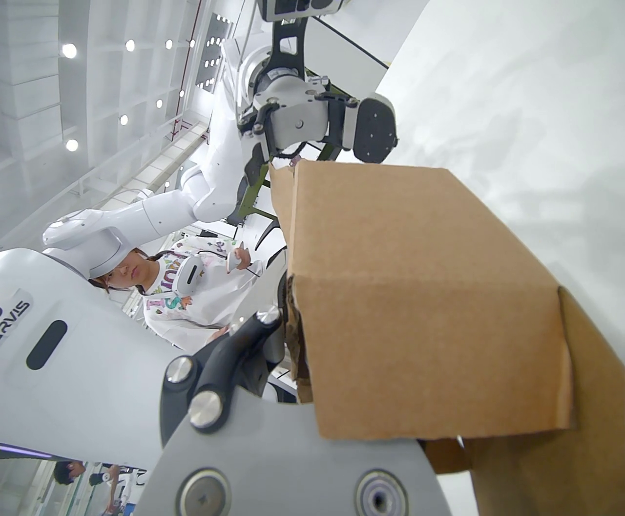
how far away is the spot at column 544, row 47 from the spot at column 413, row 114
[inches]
Roughly 7.4 in
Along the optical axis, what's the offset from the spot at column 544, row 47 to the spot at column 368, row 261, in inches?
Roughly -5.1 in
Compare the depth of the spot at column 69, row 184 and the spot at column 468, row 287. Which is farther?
The spot at column 69, row 184
